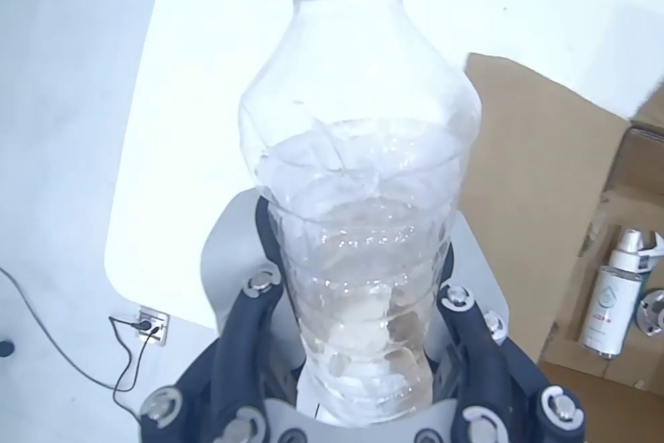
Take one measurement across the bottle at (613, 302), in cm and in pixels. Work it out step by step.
Actual size ≈ 13.4 cm
Edges: (592, 348), (643, 239)
Size in pixels = √((643 - 592)² + (348 - 239)²) = 120 px
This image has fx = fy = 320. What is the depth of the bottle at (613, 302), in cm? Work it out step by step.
Depth = focal length × actual size / size in pixels = 320 × 13.4 / 120 = 35.7 cm
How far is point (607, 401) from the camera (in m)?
0.328
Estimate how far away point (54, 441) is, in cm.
112.8
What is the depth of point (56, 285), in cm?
106.1
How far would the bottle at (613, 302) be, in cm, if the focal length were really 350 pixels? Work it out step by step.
Depth = focal length × actual size / size in pixels = 350 × 13.4 / 120 = 39.1 cm
